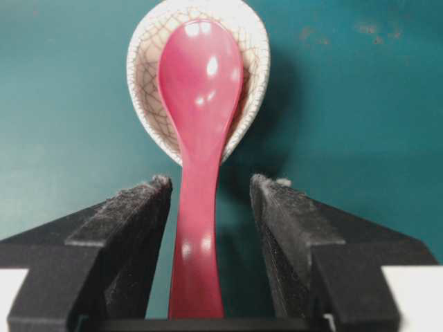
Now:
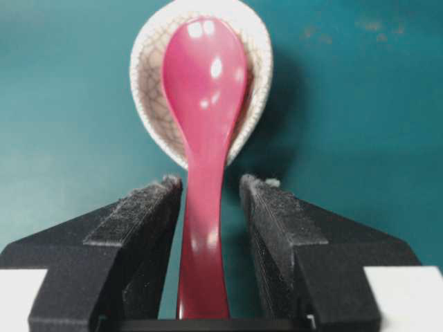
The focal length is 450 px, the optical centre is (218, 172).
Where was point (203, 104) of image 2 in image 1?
[198, 100]
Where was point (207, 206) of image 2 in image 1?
[201, 203]
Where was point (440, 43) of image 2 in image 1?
[436, 49]
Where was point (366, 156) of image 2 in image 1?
[359, 158]
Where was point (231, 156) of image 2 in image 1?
[226, 153]
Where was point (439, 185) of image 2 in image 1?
[430, 188]
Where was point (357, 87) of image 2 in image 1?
[353, 89]
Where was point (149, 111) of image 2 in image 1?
[145, 105]
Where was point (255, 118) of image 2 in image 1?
[251, 116]
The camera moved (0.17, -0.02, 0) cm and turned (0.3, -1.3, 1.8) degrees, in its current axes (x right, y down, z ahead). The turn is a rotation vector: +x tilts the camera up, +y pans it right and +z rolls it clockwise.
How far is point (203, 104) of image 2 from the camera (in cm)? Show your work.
Same point in image 1: (198, 100)
Lens distortion: small
Corrected for the turn = (198, 100) rotated by (-0.3, 1.3, -1.8) degrees = (206, 103)
Disparity in x = 206 − 203 = 3 px, too small to triangulate
Depth ≈ 19.8 cm
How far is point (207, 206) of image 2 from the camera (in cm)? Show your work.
Same point in image 1: (201, 203)
Lens distortion: small
Corrected for the turn = (201, 203) rotated by (-0.3, 1.3, -1.8) degrees = (212, 206)
Disparity in x = 212 − 207 = 5 px, too small to triangulate
Depth ≈ 17.4 cm
